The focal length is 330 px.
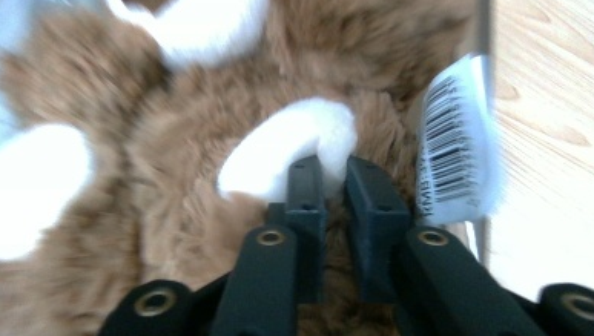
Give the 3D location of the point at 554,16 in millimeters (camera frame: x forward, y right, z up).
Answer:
(234, 182, 107)

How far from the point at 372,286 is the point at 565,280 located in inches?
6.93

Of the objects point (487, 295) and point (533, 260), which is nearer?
point (487, 295)

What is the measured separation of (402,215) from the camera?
78 mm

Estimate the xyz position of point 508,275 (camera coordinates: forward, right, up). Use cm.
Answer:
(19.2, 12.3, -6.3)

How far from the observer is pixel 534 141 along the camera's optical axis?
0.693 ft

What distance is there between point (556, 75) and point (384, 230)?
0.223 metres

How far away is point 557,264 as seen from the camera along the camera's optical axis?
19.1 centimetres

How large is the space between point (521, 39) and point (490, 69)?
3.4cm

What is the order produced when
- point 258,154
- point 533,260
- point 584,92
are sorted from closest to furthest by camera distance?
point 258,154 < point 533,260 < point 584,92

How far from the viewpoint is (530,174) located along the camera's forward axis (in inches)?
8.11

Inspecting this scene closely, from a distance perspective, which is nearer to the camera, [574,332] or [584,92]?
[574,332]

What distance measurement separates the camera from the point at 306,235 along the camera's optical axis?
0.259ft

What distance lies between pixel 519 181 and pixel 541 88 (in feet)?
0.223

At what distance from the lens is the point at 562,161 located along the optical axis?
207 millimetres

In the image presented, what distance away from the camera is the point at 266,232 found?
73 mm

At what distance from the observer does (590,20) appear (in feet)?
0.758
